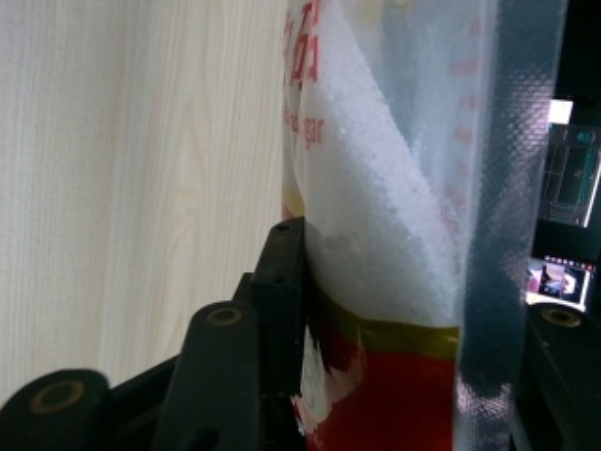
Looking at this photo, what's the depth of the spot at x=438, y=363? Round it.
7 cm

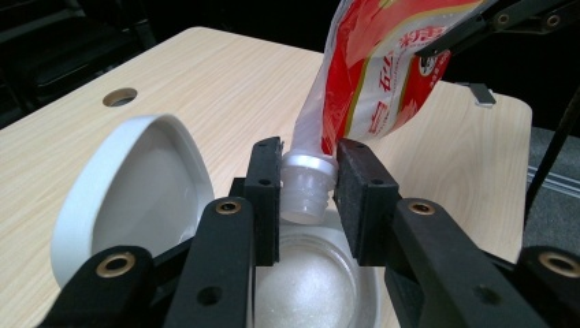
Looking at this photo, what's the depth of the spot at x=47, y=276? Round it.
25 cm

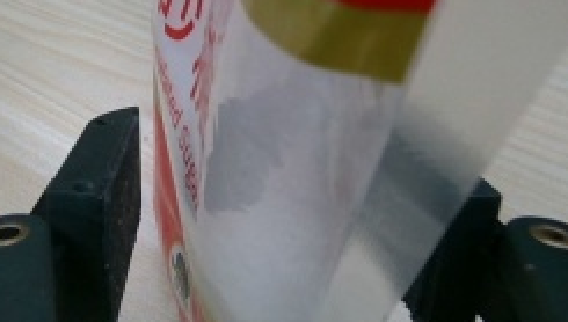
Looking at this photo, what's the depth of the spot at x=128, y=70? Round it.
24 cm

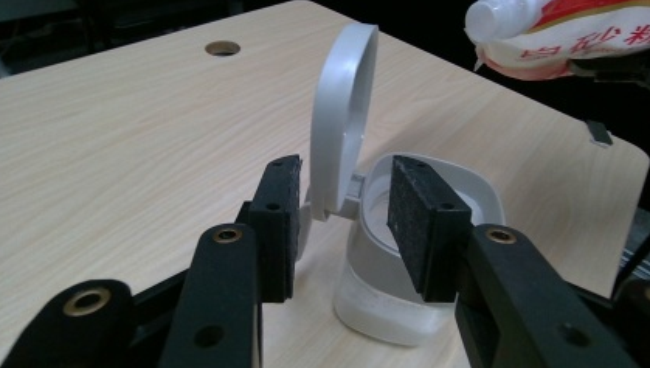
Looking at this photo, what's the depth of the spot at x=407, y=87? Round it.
46 cm

